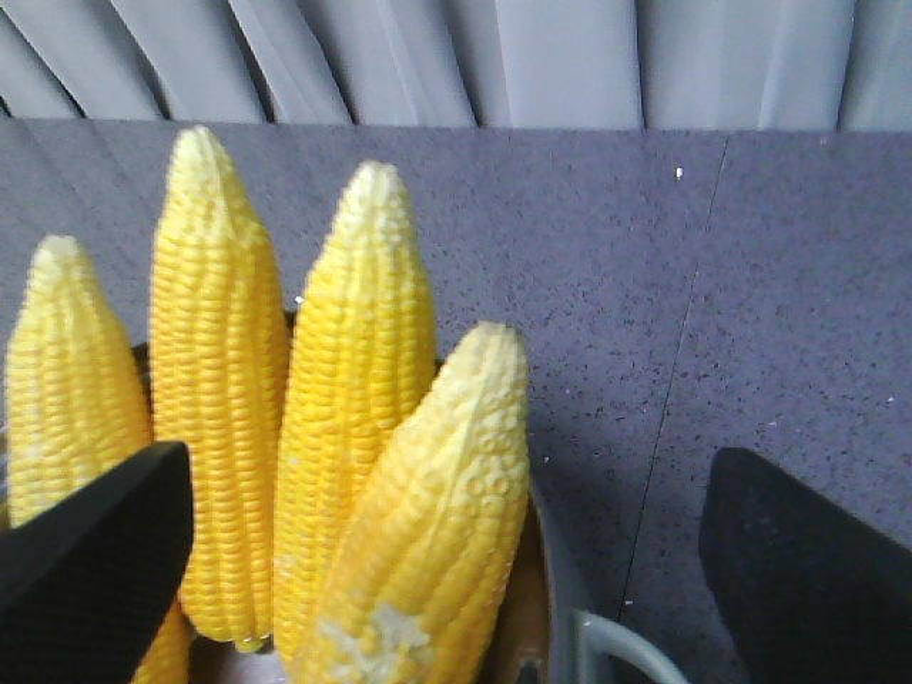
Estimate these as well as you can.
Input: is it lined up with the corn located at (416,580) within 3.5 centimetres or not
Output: no
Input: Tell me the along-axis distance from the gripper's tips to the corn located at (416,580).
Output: 3.8 centimetres
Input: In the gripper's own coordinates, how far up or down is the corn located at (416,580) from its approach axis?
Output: 5.0 centimetres down
